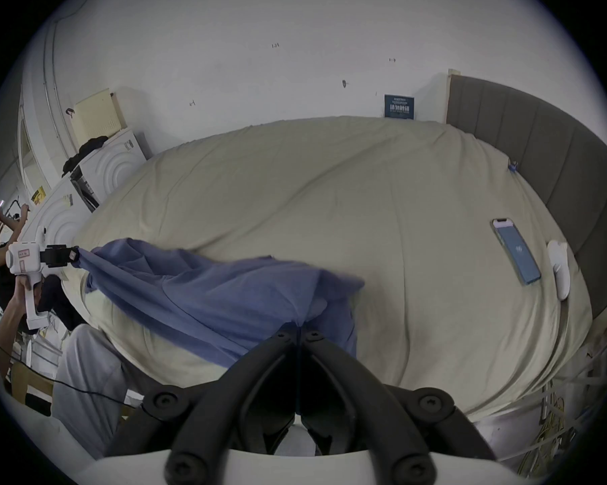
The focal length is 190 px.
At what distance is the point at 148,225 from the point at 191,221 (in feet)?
0.557

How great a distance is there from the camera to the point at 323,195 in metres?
0.351

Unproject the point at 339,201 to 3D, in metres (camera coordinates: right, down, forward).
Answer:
(0.064, -0.074, 0.334)

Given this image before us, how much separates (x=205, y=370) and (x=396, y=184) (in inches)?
17.45

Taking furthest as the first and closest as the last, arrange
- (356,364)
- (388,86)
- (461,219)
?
(388,86) > (461,219) > (356,364)

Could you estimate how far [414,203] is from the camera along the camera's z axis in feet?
0.997

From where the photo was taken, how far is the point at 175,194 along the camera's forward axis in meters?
0.469

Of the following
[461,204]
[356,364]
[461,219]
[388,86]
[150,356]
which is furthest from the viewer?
[388,86]

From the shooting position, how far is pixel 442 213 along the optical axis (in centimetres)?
27.8

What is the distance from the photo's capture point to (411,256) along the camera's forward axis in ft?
0.781

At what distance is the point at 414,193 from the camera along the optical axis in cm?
32.1

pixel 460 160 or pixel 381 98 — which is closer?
pixel 460 160

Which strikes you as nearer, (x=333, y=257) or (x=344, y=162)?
(x=333, y=257)

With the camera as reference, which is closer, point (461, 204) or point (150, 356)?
point (150, 356)

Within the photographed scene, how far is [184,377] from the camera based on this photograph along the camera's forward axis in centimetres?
17.2

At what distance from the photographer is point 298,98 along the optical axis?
2.874 feet

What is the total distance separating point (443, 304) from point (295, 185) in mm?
336

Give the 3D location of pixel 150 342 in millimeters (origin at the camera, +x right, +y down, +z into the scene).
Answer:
(-226, 147, 196)

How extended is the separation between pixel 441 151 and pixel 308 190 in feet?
1.424

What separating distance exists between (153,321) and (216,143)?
0.860m

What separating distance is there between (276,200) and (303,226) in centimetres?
9.5

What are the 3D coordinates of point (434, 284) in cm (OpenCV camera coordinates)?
(16.9, 5.4, 20.6)

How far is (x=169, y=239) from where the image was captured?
0.338 m
